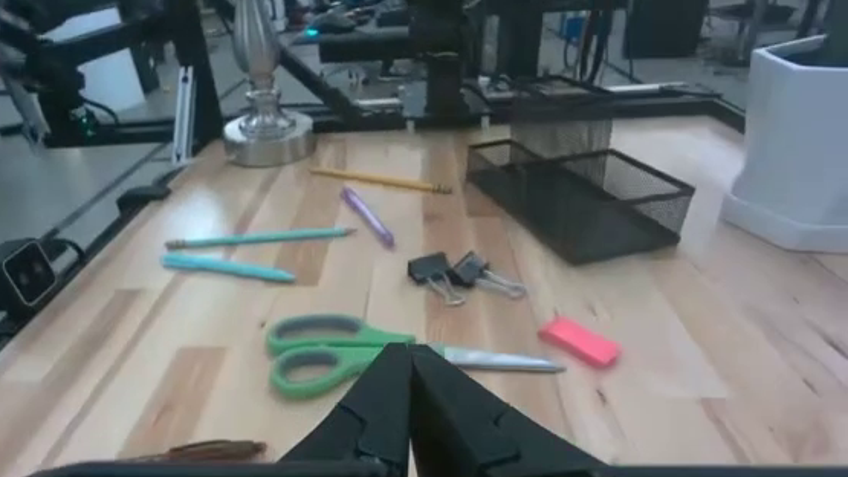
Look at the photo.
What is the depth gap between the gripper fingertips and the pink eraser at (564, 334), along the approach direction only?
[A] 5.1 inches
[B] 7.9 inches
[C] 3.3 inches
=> B
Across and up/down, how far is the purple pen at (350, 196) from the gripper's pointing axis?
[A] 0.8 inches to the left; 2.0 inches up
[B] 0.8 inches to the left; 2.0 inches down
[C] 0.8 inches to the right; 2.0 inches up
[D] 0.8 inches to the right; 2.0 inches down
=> B
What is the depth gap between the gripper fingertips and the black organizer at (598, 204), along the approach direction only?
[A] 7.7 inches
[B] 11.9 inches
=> B
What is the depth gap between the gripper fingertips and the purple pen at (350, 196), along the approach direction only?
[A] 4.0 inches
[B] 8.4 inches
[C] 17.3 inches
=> C
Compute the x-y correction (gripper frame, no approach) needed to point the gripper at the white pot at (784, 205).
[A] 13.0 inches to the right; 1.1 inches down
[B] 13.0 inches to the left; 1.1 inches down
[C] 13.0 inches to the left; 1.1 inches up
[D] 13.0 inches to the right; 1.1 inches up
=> A
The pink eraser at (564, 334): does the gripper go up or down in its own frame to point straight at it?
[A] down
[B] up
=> A
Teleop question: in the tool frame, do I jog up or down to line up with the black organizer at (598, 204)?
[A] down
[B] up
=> A
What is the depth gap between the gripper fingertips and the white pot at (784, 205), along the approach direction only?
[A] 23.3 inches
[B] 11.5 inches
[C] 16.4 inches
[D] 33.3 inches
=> B
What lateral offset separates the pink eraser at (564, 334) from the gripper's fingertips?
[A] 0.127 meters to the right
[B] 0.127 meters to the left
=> A
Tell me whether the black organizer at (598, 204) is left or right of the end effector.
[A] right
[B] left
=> A
